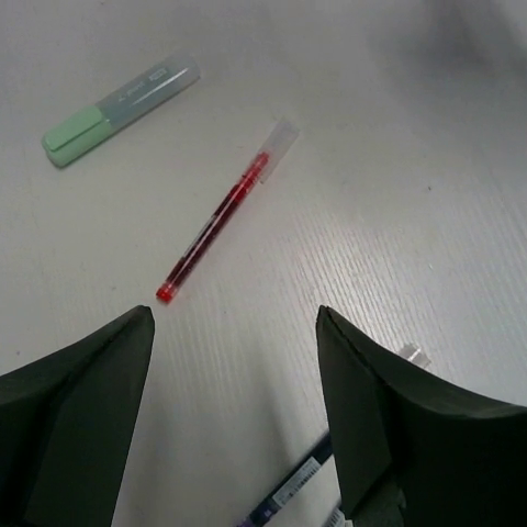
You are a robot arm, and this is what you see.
- In this wrist-cam shot, is the green marker on the left or the right side of the fingers?
A) left B) right
- A
- How deep is the green marker relative to the fingertips, in the gripper's pointing direction?
A) 17.3 centimeters B) 43.8 centimeters C) 10.9 centimeters D) 27.5 centimeters
- A
- How far would my fingertips travel in a straight line to get to the red pen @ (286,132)?
A) 28.4 centimeters B) 17.7 centimeters C) 45.6 centimeters
- B
